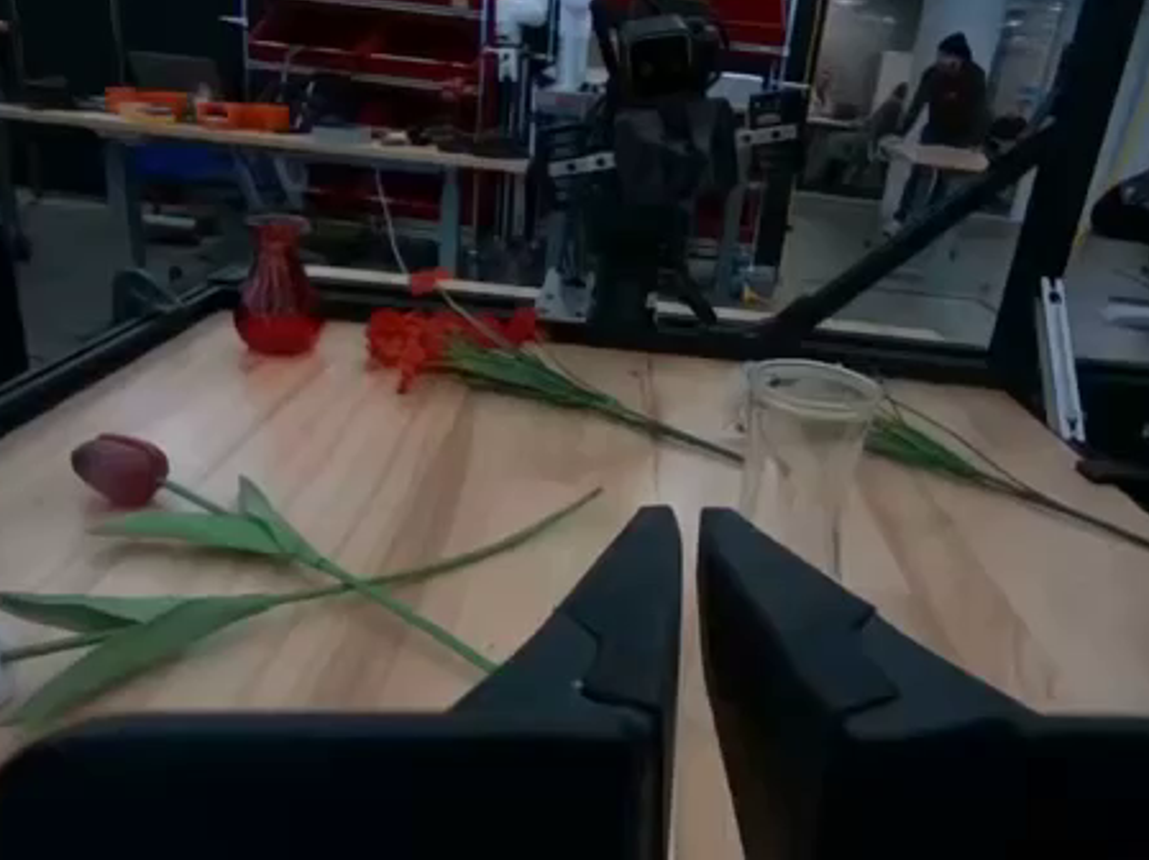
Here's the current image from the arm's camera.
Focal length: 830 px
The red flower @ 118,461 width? approximately 3.0 centimetres
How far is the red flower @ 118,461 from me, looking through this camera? approximately 42.6 centimetres
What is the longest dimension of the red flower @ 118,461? approximately 4.3 centimetres
